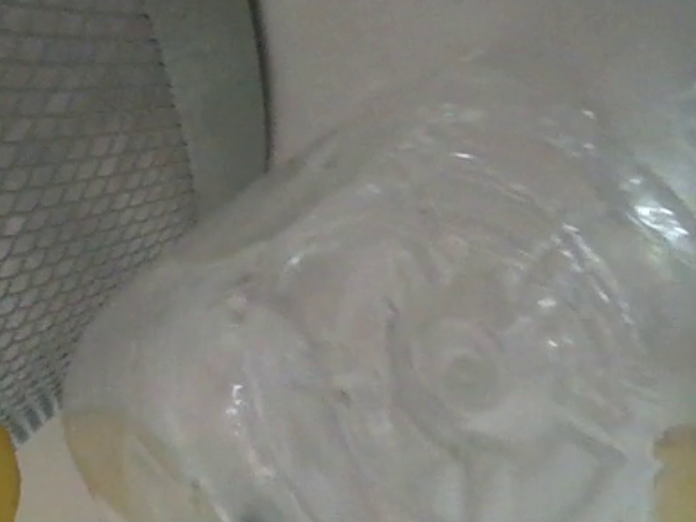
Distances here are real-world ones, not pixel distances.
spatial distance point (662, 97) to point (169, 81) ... 6.5 centimeters
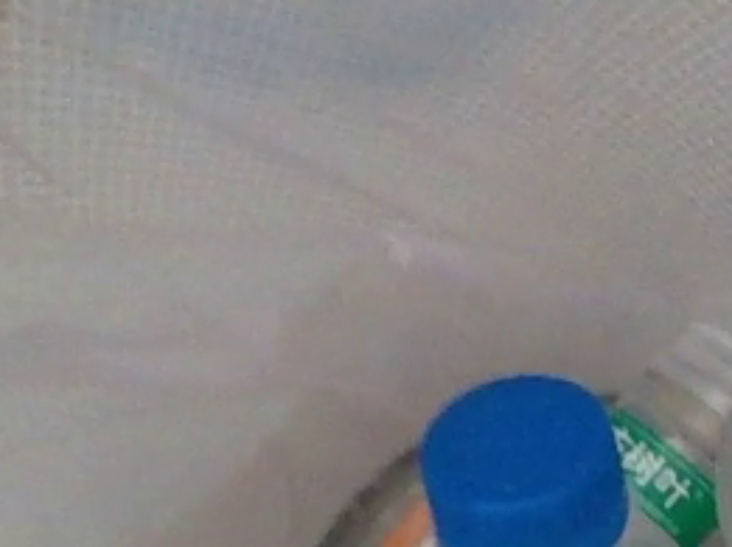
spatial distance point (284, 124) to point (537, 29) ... 4.8 centimeters
